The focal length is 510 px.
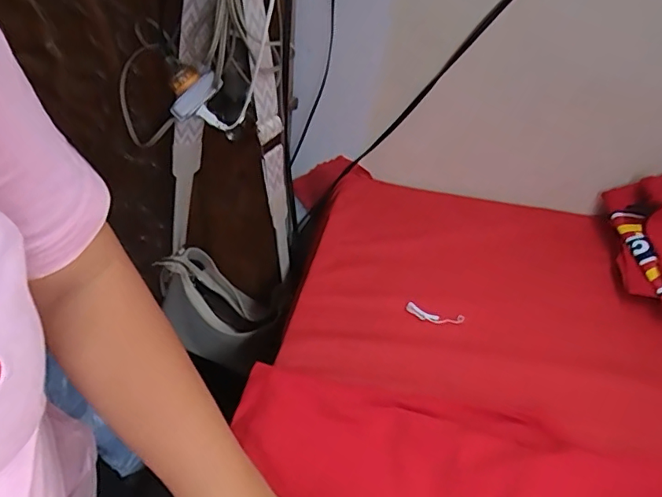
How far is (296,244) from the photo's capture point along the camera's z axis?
87.2 centimetres

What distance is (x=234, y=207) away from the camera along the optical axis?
2.864 ft

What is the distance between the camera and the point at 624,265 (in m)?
0.694

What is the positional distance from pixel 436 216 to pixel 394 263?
0.126 metres

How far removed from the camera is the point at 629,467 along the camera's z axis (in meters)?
0.488

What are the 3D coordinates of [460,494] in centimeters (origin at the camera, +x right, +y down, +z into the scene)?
(11.5, 21.9, 45.8)

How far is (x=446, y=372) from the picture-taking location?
57.8 centimetres

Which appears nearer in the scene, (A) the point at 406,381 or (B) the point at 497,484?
(B) the point at 497,484

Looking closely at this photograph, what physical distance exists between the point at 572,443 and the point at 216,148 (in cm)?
59.1

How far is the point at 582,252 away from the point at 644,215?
0.095m

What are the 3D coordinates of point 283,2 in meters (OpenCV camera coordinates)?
(-0.053, -0.273, 0.571)

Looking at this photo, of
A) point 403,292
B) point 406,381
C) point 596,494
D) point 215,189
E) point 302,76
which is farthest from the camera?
point 215,189

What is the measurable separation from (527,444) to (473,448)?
5.4cm

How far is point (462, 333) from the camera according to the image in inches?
24.37

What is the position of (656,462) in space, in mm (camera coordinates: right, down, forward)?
(315, 208, 498)

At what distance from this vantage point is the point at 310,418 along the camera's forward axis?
51.7cm

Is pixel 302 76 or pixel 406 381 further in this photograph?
pixel 302 76

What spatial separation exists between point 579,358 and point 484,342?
11.2cm

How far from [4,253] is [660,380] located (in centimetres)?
63.7

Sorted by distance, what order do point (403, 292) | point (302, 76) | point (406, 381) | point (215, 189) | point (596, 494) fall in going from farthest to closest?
1. point (215, 189)
2. point (302, 76)
3. point (403, 292)
4. point (406, 381)
5. point (596, 494)

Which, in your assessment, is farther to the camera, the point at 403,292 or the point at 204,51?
the point at 403,292

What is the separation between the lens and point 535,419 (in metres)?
0.524

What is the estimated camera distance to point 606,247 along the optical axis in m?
0.736
